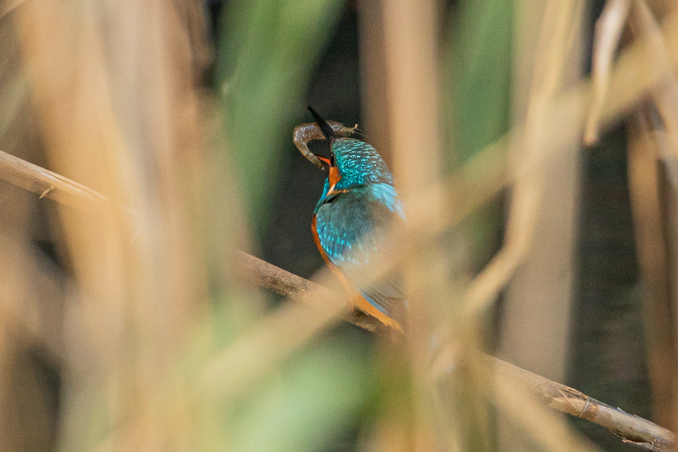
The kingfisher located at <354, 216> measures 5.5 centimeters across.
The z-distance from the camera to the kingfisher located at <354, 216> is 40.1 centimeters.
